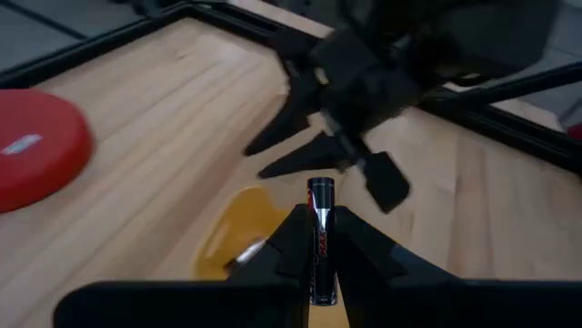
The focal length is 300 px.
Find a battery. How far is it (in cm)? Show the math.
Position in the image: (320, 185)
Endpoints: (320, 178), (324, 305)
Span in the image = sqrt((324 - 320)**2 + (305 - 178)**2) = 127 px
Real span ~ 4.1 cm
Distance from the camera = focal length * real span / span in the image = 300 * 4.1 / 127 = 9.7 cm
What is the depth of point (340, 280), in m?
0.091
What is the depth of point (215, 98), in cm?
41.0
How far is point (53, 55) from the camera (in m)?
0.374
